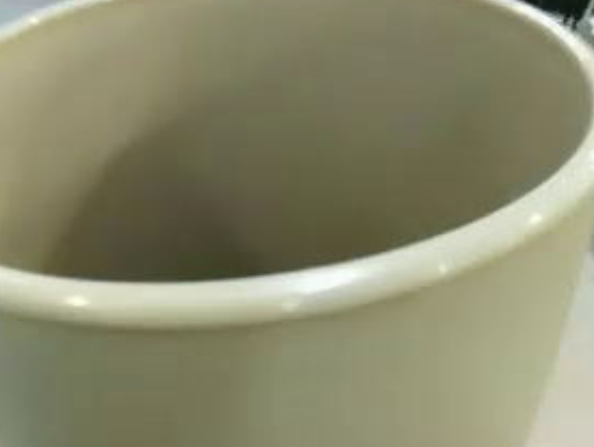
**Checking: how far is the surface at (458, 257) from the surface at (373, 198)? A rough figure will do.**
3 inches.

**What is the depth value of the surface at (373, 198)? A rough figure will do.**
5 inches.

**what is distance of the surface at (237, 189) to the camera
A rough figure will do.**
5 inches.

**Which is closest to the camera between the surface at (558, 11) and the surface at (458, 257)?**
The surface at (458, 257).

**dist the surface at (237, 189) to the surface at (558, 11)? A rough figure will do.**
117 inches.

